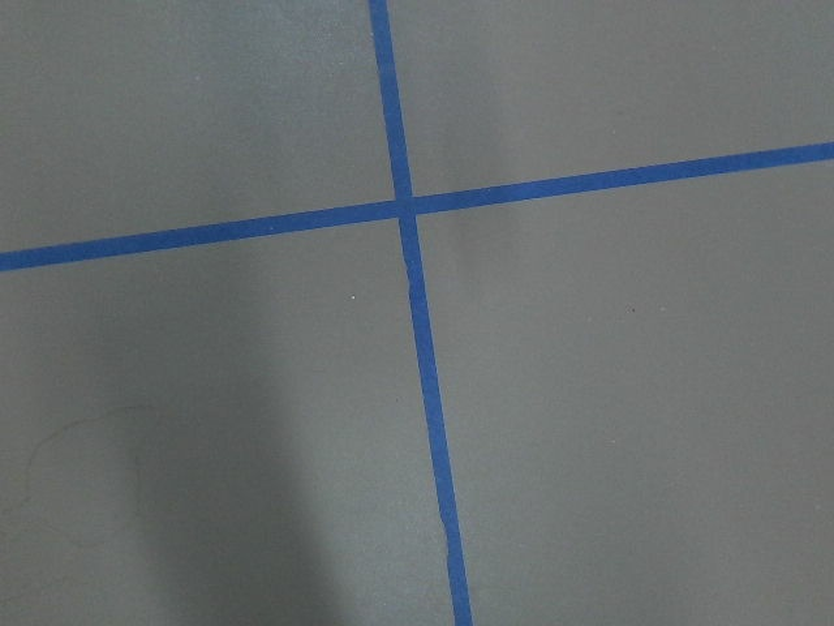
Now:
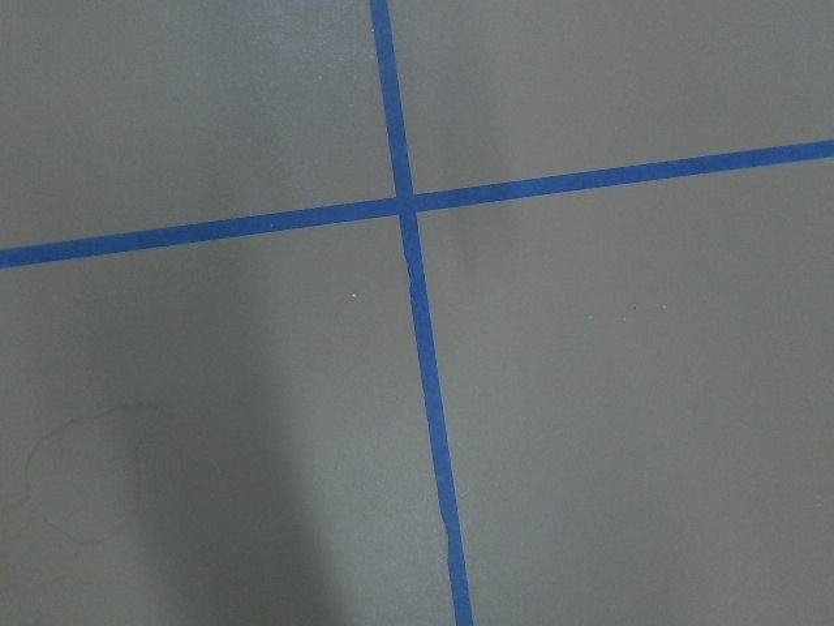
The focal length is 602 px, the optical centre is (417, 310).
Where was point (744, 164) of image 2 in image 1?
[744, 167]
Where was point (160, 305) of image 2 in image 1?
[161, 308]
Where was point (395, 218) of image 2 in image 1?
[394, 221]
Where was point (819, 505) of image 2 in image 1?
[818, 507]
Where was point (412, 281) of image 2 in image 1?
[411, 283]
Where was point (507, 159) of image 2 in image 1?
[506, 162]
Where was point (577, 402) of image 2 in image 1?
[577, 404]
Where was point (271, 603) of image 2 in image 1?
[271, 604]
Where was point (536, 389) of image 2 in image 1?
[535, 391]
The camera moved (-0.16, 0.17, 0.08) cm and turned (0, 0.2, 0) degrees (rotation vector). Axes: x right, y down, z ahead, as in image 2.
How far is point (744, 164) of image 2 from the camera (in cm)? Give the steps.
Match in image 1: (744, 167)
Lens distortion: small
Corrected for the turn = (744, 167) rotated by (0, -0.2, 0) degrees = (741, 167)
Shift in x = 741 − 744 = -3 px, too small to triangulate
Depth by eye ≈ 35.2 cm
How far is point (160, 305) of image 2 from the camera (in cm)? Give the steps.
Match in image 1: (161, 308)
Lens distortion: small
Corrected for the turn = (161, 308) rotated by (0, -0.2, 0) degrees = (159, 308)
Shift in y = 308 − 305 = 3 px, too small to triangulate
Depth by eye ≈ 33.2 cm
